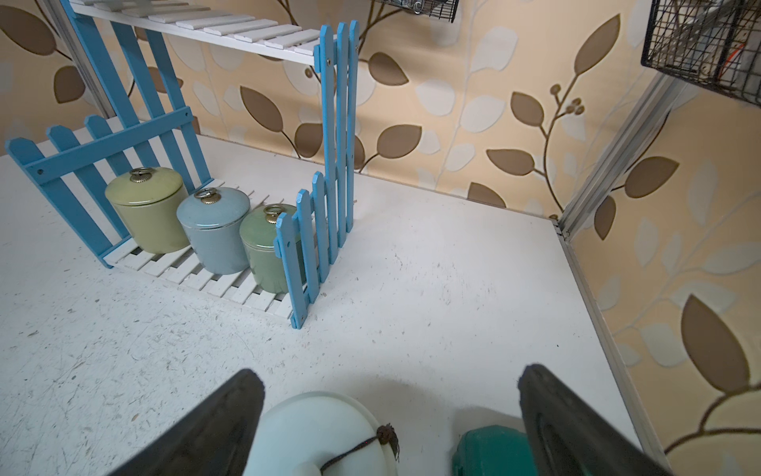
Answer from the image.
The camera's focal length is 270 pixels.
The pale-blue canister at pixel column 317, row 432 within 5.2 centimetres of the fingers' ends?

no

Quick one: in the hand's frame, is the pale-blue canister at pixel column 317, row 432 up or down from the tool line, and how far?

10.6 centimetres down

